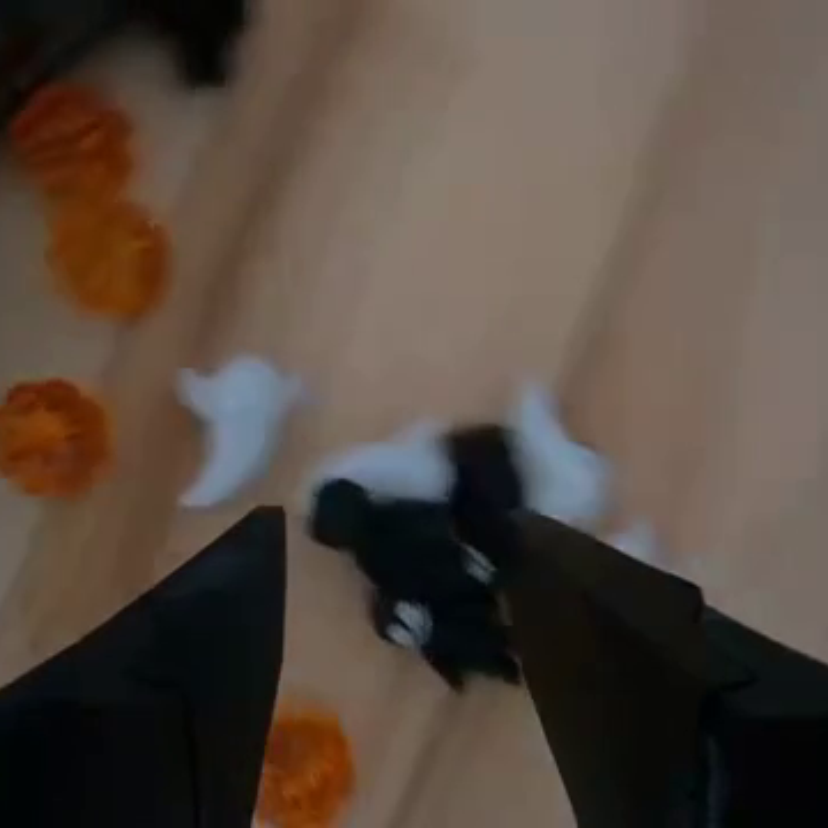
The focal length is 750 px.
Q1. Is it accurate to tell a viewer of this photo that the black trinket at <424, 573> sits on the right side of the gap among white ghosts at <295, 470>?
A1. yes

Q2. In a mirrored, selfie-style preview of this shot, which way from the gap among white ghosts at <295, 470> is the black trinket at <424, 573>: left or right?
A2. left

